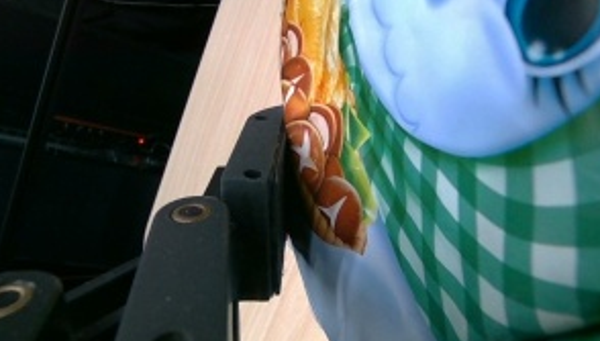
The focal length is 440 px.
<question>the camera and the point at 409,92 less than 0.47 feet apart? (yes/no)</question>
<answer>yes</answer>
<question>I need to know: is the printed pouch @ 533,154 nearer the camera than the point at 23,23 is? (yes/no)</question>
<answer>yes</answer>
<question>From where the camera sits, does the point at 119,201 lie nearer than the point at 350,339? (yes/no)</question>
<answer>no</answer>
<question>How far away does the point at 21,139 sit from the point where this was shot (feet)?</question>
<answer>4.6 feet</answer>
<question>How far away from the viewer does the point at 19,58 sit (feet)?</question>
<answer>4.9 feet</answer>
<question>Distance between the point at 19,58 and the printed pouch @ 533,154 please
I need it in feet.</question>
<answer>5.7 feet</answer>
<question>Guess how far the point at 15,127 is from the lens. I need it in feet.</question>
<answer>4.9 feet</answer>
